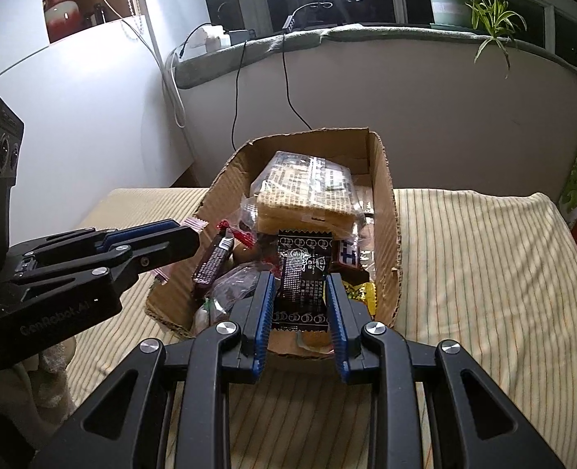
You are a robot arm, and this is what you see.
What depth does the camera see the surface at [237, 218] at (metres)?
Approximately 0.263 metres.
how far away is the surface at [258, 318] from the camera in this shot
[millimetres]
Approximately 88 millimetres.
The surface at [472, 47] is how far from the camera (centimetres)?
Approximately 29.9 centimetres.
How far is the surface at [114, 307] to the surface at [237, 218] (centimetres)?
Approximately 19.0 centimetres.
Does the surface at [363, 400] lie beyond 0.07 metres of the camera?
Yep.
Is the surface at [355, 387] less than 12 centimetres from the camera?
Nope.
